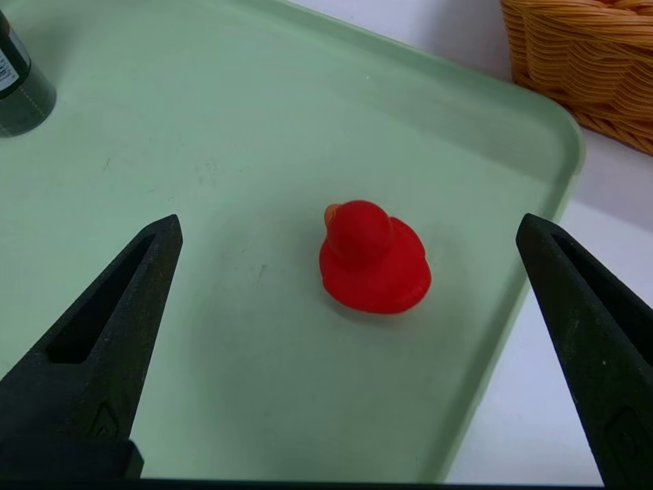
<question>Does the red rubber duck have a width larger than 20 mm?</question>
<answer>Yes</answer>
<question>For this image, determine the depth of the red rubber duck. Use millimetres. Leave out the unit.</question>
<answer>178</answer>
